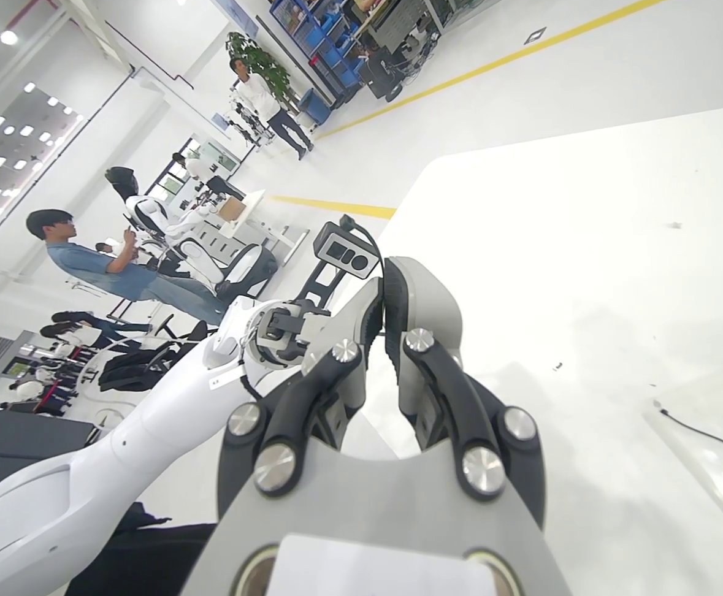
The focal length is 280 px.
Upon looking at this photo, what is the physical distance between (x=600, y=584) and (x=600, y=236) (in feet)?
1.145

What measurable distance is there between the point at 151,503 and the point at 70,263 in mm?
1950

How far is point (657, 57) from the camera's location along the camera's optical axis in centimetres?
107.8

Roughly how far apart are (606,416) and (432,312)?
0.291 metres

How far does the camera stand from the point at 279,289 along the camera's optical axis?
2.713m

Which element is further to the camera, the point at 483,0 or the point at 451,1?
the point at 451,1

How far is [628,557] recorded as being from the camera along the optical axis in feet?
0.719

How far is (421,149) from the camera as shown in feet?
7.121

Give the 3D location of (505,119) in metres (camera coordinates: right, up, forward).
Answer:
(0.947, 1.173, 1.618)

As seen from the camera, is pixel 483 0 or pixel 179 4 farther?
pixel 179 4

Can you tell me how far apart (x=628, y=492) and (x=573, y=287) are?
0.208 meters

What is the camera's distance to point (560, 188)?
0.396 metres

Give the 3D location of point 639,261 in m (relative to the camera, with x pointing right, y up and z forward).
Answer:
(0.323, 0.043, 0.290)

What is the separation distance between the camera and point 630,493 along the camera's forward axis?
23.2 cm

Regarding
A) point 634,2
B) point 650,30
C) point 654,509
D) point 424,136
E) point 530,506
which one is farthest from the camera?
point 424,136

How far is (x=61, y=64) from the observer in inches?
168.74

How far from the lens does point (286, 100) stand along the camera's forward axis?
4753 millimetres

